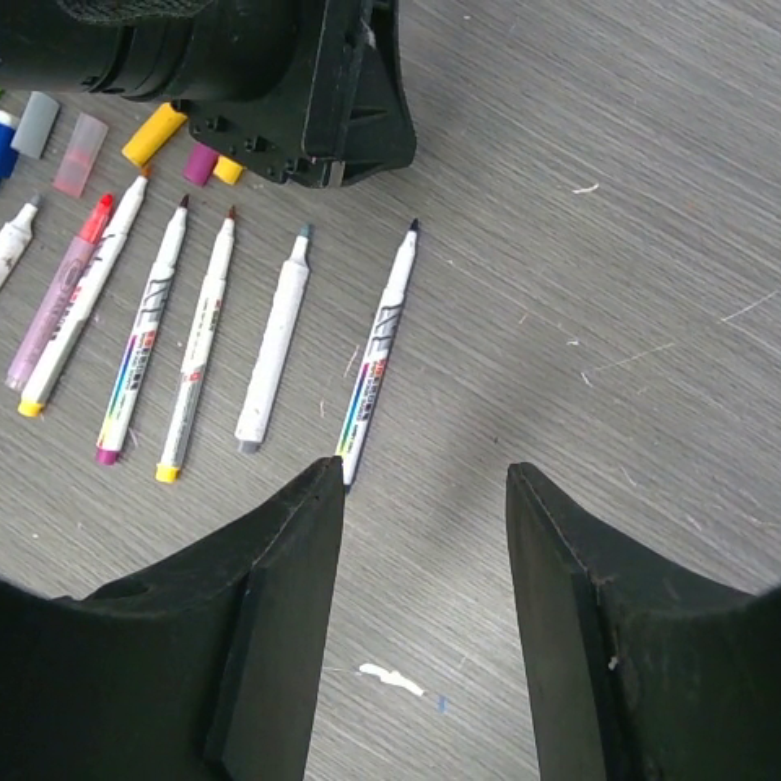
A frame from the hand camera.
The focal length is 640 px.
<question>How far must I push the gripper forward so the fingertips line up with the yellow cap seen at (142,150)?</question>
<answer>~206 mm.</answer>
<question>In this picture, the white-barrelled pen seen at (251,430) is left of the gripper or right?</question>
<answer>Left.</answer>
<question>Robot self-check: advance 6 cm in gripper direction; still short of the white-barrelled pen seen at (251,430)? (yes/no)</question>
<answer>Yes.</answer>
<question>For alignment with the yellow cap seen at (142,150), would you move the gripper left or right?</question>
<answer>Left.</answer>
